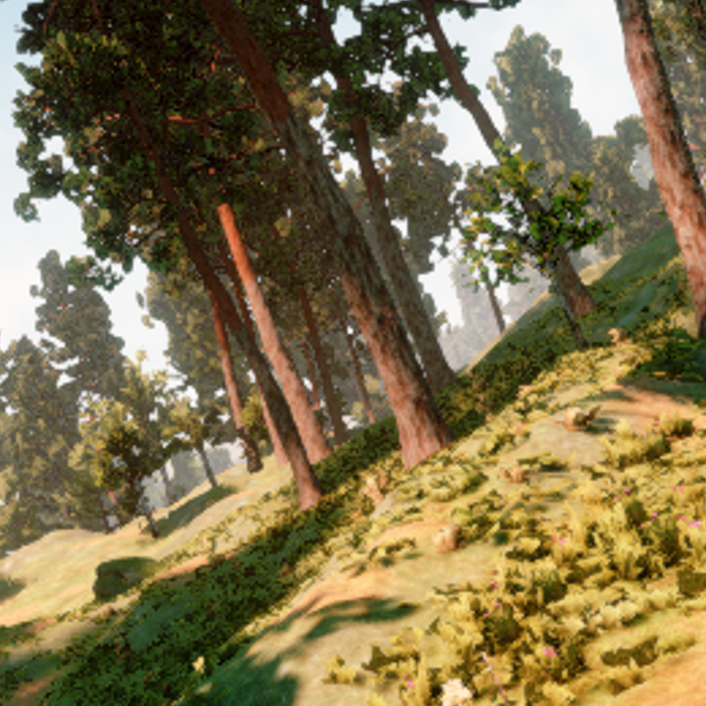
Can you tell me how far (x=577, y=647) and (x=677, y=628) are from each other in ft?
2.20

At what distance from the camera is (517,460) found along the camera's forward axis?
11009mm

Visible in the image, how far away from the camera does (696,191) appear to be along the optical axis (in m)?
18.7

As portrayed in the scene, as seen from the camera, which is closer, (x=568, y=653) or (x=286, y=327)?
(x=568, y=653)

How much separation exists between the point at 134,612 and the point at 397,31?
29.6m

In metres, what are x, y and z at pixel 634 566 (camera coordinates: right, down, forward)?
(2.15, 1.68, 7.09)

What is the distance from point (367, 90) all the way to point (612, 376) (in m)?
24.3

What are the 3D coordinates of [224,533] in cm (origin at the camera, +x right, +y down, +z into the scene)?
(-440, 601, 2834)

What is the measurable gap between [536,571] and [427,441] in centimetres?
1562

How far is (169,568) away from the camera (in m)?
28.1

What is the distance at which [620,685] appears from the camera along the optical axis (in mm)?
5648

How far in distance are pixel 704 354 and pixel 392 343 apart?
940 cm

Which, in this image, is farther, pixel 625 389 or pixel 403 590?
pixel 625 389

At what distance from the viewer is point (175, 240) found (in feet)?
84.3

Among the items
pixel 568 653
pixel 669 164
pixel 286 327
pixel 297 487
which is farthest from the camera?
pixel 286 327

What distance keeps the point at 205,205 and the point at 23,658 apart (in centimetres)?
2893

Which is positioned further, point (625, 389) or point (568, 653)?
point (625, 389)

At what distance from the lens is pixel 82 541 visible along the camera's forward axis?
177ft

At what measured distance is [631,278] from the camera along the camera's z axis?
3753cm

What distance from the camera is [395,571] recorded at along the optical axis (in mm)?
8807

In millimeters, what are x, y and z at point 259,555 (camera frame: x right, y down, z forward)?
(-2747, 5711, 24143)

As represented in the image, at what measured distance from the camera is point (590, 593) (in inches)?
282

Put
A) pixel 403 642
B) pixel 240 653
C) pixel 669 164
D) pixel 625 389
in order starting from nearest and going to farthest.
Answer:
pixel 403 642
pixel 240 653
pixel 625 389
pixel 669 164
